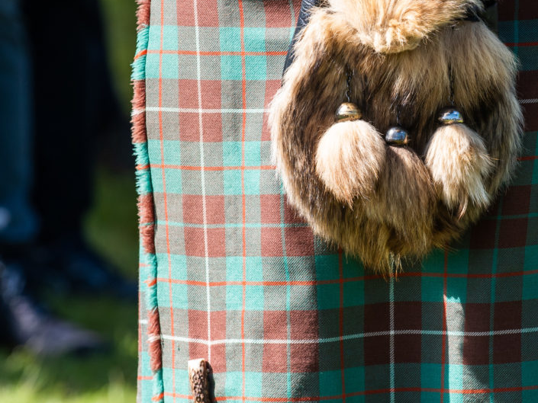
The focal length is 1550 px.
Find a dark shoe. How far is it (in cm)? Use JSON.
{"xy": [82, 270], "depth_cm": 266.2}
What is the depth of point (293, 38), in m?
1.13
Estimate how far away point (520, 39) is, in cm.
115.2
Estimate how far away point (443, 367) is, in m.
1.17
